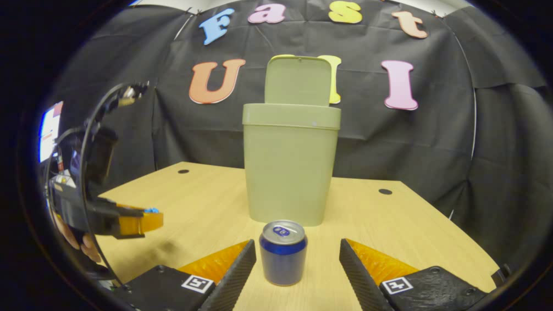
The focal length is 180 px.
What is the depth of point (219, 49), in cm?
70.3
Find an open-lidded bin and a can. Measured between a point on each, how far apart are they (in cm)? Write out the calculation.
Open-lidded bin: pixel (292, 123), depth ≈ 32.3 cm
Can: pixel (283, 237), depth ≈ 19.6 cm
Gap across the image ≈ 18.9 cm
Depth gap = 32.3 - 19.6 = 12.7 cm
Distance = sqrt(gap across the image^2 + depth gap^2) = sqrt(18.9^2 + 12.7^2) = 22.8 cm
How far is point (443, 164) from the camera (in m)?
0.671
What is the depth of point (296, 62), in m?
0.440
